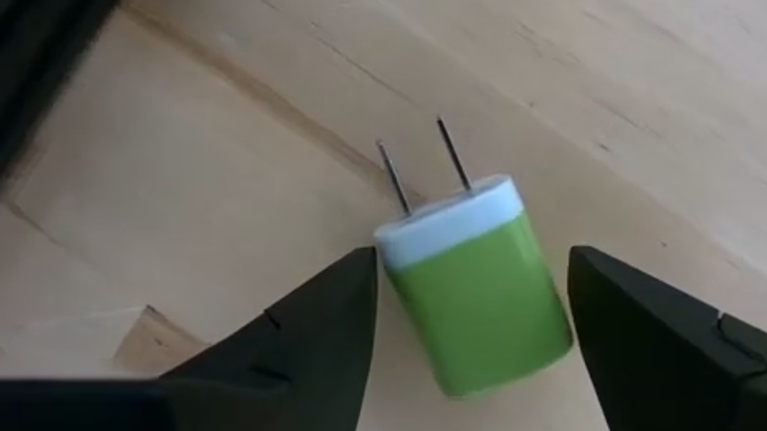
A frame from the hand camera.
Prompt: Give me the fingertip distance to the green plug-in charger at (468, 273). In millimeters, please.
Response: 16 millimeters

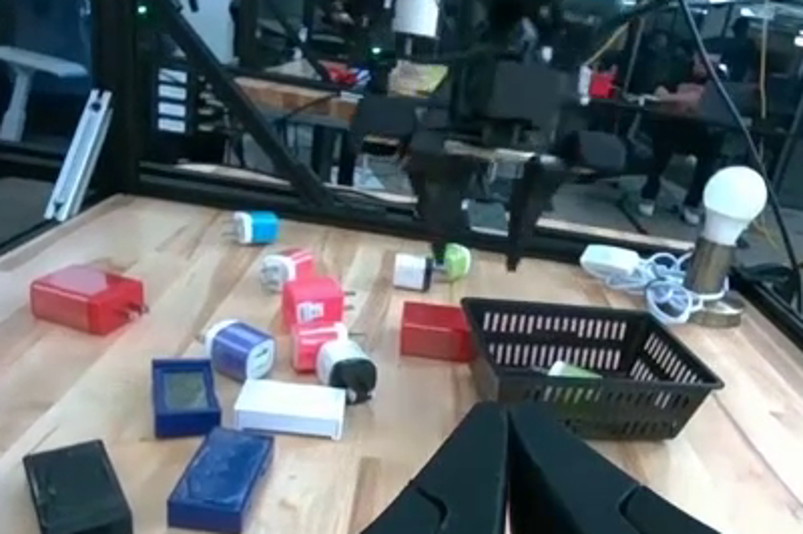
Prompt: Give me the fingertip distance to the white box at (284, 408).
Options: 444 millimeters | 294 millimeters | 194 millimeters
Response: 294 millimeters

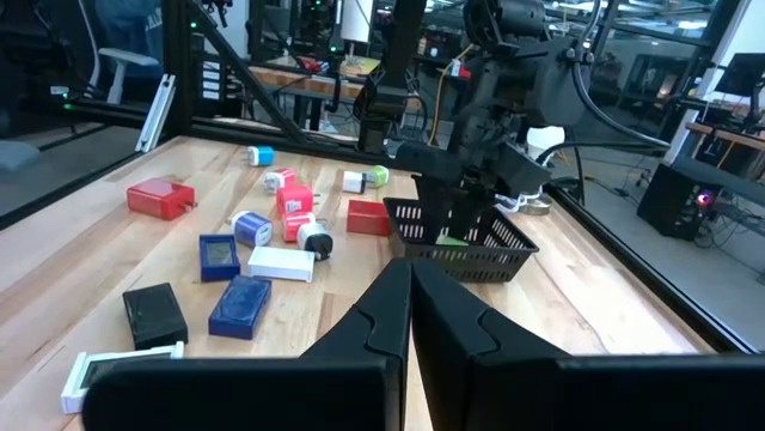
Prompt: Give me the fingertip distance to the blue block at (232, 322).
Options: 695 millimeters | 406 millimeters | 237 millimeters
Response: 237 millimeters

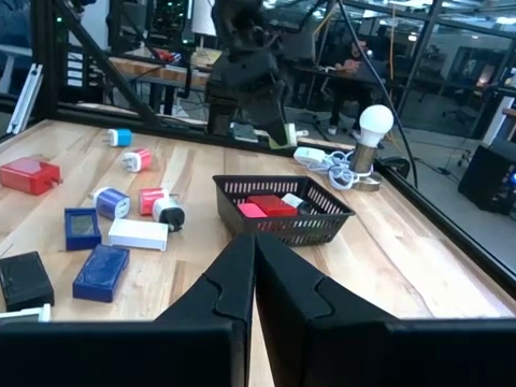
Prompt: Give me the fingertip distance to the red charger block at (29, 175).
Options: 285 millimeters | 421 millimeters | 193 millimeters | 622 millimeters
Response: 421 millimeters

